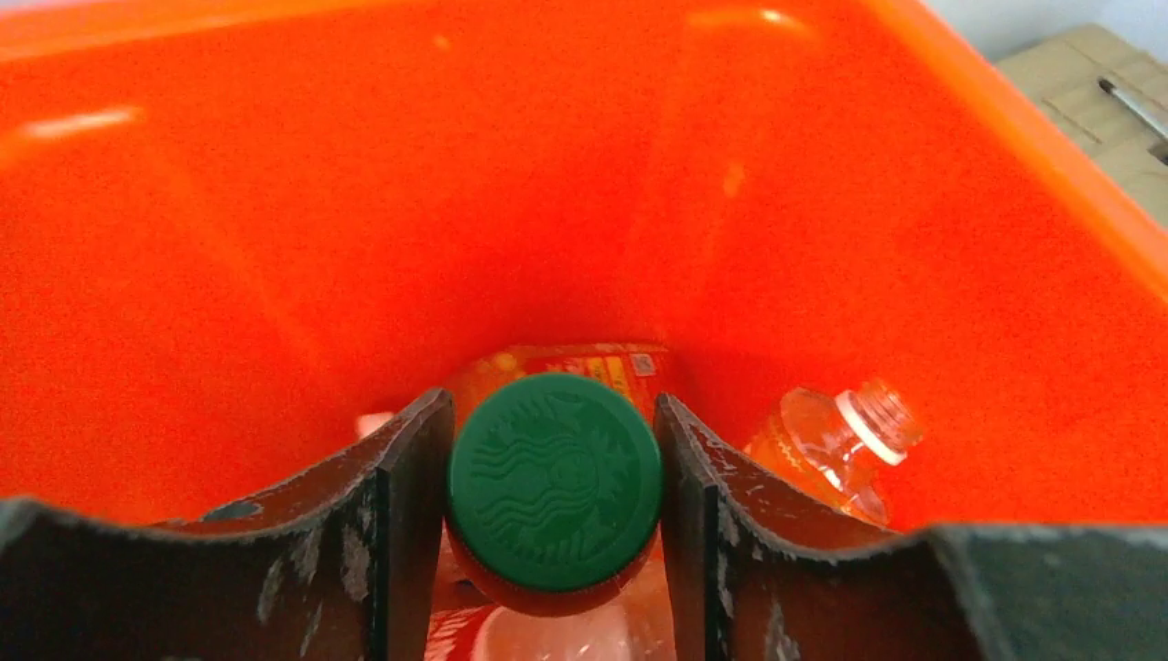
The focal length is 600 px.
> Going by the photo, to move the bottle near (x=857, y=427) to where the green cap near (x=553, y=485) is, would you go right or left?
left
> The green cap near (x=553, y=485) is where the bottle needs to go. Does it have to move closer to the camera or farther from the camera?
closer
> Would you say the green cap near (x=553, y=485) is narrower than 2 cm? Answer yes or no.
no
